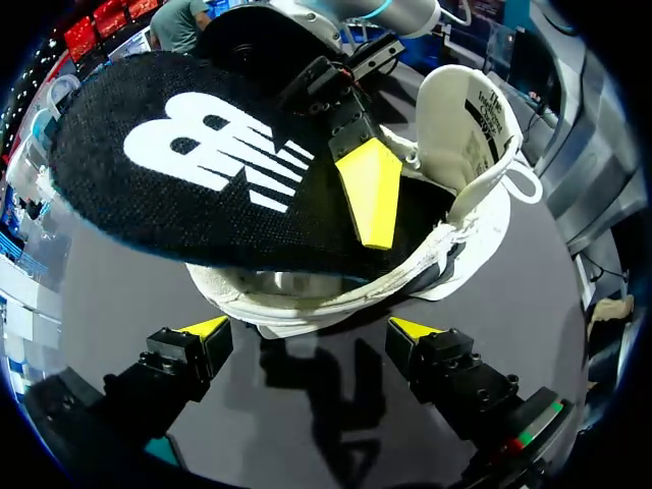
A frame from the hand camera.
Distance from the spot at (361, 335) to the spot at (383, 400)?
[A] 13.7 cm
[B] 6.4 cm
B
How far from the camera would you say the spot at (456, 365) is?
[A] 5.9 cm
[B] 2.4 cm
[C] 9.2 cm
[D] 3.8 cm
A
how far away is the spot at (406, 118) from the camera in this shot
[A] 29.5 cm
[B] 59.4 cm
A
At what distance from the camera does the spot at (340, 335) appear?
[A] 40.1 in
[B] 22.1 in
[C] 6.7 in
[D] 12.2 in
C
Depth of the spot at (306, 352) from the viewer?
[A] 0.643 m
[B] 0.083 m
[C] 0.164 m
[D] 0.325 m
C
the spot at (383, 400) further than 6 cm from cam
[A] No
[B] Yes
B
